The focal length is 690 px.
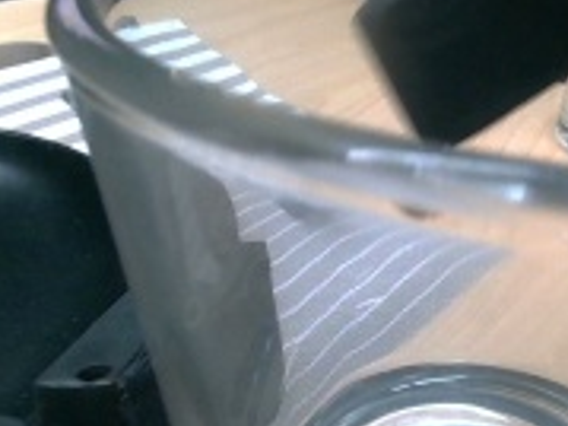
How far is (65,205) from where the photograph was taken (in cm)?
30.6

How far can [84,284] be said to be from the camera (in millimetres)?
275

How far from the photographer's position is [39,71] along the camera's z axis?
442mm

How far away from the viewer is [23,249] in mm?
294

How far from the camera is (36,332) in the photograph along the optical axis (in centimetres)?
25.9

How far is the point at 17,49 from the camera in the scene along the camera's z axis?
0.462 metres

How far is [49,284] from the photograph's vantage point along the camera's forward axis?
27.7 centimetres
